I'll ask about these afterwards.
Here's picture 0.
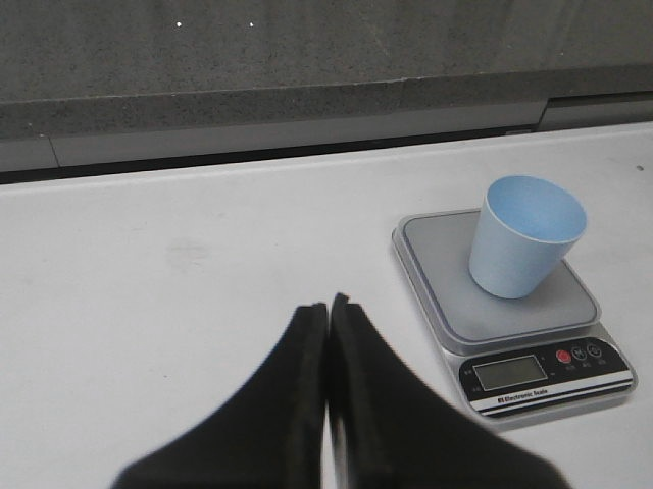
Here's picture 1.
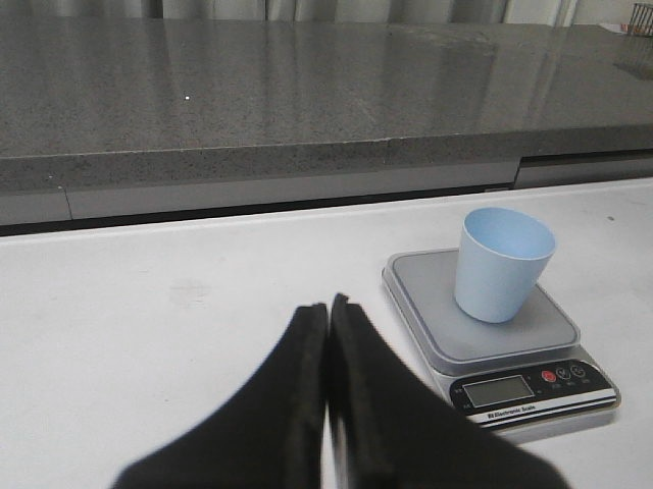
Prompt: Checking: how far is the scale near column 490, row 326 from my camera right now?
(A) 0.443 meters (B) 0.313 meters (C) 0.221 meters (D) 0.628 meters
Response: A

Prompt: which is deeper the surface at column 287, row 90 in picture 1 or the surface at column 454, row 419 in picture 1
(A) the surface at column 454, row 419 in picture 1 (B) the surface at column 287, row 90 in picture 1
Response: B

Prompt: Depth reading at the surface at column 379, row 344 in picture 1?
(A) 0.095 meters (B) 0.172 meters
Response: A

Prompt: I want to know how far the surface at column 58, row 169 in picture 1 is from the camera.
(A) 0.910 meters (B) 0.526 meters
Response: B

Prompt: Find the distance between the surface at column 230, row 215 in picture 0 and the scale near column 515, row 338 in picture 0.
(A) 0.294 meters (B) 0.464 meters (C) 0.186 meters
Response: A

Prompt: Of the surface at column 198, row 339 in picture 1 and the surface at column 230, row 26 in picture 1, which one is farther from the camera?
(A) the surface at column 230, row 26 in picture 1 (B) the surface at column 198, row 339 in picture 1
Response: A

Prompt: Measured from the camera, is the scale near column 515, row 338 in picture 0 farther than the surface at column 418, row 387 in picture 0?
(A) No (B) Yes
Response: B

